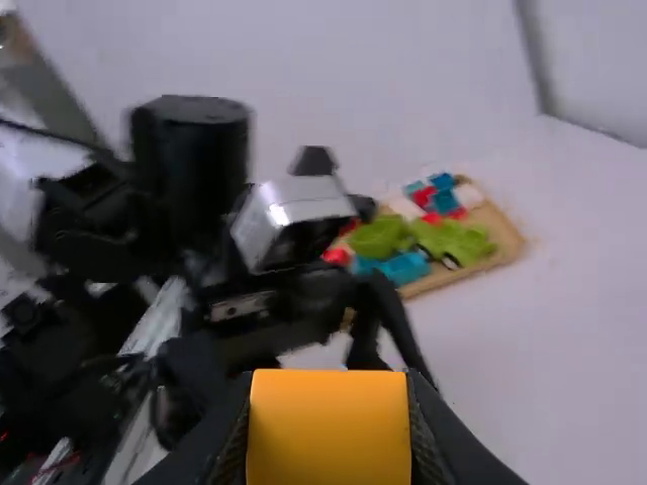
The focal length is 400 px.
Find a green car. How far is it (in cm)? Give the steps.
Location: (457, 245)
Opposite edges: (419, 245), (494, 245)
Apparent span = 494 − 419 = 75 px
True span ≈ 8.7 cm
Depth = focal length × true span ÷ apparent span = 400 × 8.7 ÷ 75 = 46.4 cm
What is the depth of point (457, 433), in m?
0.063
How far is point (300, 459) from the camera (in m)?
0.078
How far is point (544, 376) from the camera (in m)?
0.308
